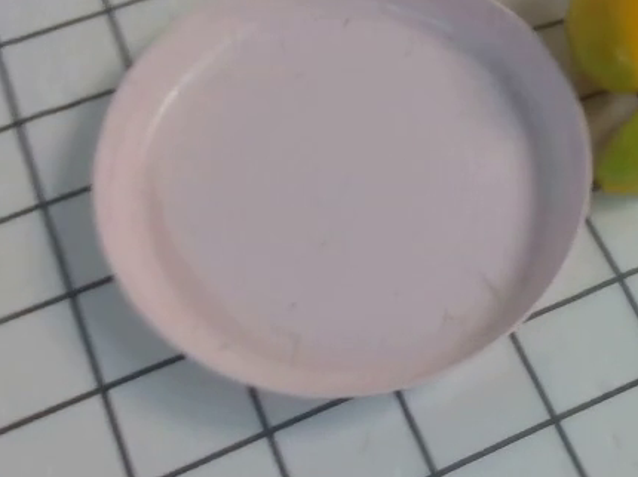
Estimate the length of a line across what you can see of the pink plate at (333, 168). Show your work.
Actual size ≈ 18.2 cm
Edges: (127, 295), (552, 59)
Size in pixels = √((552 − 127)² + (295 − 59)²) = 486 px
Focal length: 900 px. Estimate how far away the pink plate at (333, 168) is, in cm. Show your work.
Depth = focal length × actual size ÷ size in pixels = 900 × 18.2 ÷ 486 = 33.7 cm
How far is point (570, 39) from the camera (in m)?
0.349
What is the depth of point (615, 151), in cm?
34.1
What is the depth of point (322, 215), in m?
0.339
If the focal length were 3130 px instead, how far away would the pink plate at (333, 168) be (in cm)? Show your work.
Depth = focal length × actual size ÷ size in pixels = 3130 × 18.2 ÷ 486 = 117.2 cm
